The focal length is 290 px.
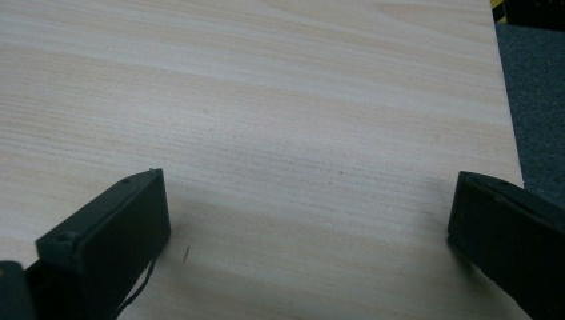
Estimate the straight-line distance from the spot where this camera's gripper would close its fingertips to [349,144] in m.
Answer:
0.024

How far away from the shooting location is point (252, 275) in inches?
3.72

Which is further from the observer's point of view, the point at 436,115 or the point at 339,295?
the point at 436,115

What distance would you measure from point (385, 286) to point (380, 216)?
0.91 inches

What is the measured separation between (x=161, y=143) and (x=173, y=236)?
0.128 ft

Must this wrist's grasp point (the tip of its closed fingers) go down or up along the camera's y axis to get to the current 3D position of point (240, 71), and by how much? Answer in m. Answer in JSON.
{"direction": "up", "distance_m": 0.050}

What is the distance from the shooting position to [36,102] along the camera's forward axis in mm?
126

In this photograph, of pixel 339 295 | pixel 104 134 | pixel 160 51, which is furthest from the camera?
pixel 160 51

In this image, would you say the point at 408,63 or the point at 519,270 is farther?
the point at 408,63

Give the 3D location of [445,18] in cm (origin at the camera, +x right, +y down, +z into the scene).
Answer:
(8.7, -7.6, 15.2)

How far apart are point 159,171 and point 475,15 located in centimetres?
17.6

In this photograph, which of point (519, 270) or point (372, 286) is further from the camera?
point (372, 286)

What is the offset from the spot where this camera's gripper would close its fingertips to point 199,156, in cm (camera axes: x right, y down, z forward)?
(-4.1, -1.0, 0.2)

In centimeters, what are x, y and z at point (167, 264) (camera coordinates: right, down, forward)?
(-3.8, 3.5, 9.6)

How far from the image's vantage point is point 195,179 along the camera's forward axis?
110mm

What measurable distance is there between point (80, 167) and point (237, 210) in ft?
0.212

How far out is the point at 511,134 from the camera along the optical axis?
0.120m

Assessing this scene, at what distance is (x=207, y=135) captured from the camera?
0.119 metres

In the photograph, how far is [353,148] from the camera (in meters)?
0.116

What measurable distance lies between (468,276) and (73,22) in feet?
0.684

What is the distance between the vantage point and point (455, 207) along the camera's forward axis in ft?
0.276

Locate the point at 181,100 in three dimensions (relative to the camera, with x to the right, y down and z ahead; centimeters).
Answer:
(-4.4, -2.6, 12.7)

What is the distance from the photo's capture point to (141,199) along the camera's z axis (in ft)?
0.227

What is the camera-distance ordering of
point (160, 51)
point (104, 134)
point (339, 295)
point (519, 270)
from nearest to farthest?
point (519, 270) → point (339, 295) → point (104, 134) → point (160, 51)

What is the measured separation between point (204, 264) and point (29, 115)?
0.102 metres

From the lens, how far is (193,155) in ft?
0.375

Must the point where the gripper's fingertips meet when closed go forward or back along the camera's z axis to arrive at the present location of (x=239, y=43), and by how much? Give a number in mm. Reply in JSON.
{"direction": "forward", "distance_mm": 30}
